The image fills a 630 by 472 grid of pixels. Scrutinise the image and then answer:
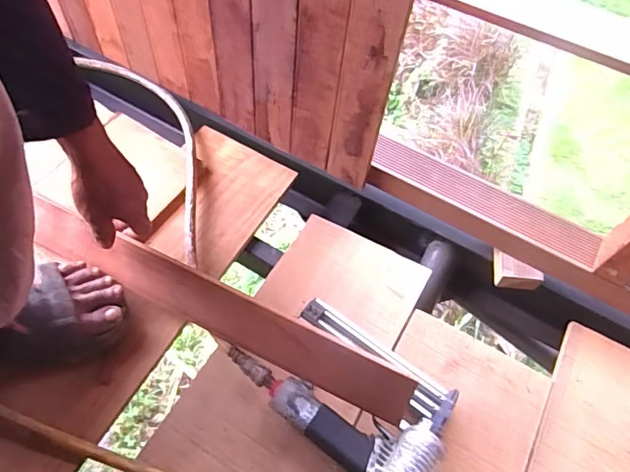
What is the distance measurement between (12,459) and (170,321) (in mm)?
221

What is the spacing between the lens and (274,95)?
0.68 m

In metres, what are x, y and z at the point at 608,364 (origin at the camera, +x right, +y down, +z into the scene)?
(0.384, 0.169, 0.620)

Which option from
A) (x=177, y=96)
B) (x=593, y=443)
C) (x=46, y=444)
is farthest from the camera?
(x=177, y=96)

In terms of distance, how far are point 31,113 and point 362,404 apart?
0.43m

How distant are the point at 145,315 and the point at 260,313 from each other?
0.16 m

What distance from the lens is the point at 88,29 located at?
0.82 metres

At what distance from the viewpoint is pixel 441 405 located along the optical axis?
1.790 ft

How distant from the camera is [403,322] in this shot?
24.86 inches

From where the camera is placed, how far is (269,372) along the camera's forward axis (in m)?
0.56

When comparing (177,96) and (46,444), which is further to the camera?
(177,96)

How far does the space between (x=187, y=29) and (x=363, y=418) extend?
0.58 metres

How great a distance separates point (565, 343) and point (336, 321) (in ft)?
1.02

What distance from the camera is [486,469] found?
54.3 cm

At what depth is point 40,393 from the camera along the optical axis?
0.55m

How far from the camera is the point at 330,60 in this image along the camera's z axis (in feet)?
1.92

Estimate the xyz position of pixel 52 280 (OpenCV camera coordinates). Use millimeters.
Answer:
(-315, 54, 570)

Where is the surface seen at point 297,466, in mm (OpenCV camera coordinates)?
(-20, 260, 534)

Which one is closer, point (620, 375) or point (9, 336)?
point (9, 336)

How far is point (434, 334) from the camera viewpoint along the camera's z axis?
627 mm

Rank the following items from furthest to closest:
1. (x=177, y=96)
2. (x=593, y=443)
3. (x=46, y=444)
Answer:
(x=177, y=96) → (x=593, y=443) → (x=46, y=444)

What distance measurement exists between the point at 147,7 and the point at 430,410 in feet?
2.22

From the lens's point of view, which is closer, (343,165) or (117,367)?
(117,367)
